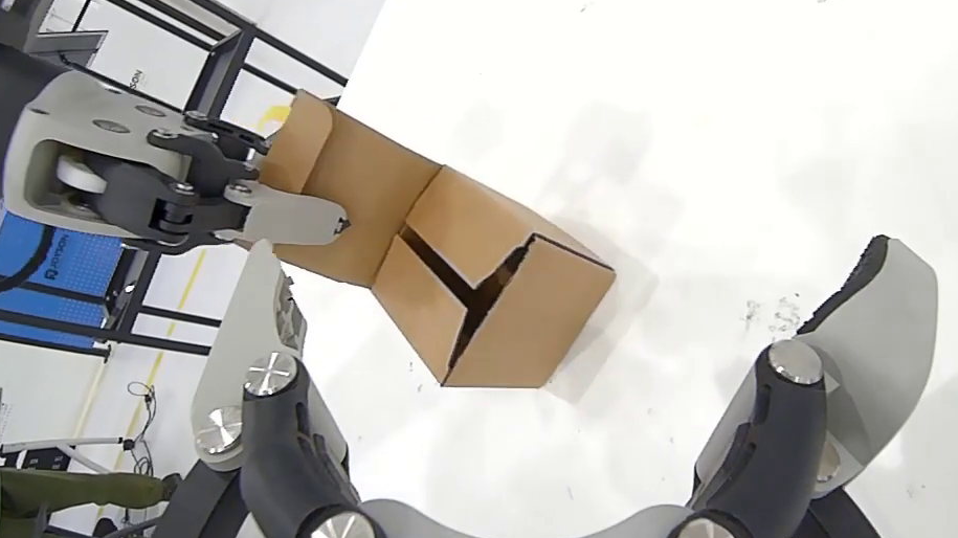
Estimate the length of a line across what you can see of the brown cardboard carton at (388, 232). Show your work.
True size: about 18.2 cm
Opposite edges: (268, 154), (568, 350)
Size in the image = sqrt((568 - 268)^2 + (350 - 154)^2) = 358 px
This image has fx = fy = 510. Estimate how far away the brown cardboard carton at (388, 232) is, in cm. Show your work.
Depth = focal length * true size / size in the image = 510 * 18.2 / 358 = 25.9 cm
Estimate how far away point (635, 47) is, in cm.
34.0
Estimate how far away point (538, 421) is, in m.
0.29
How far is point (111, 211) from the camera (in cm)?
17.8
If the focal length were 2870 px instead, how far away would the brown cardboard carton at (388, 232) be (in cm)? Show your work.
Depth = focal length * true size / size in the image = 2870 * 18.2 / 358 = 145.9 cm
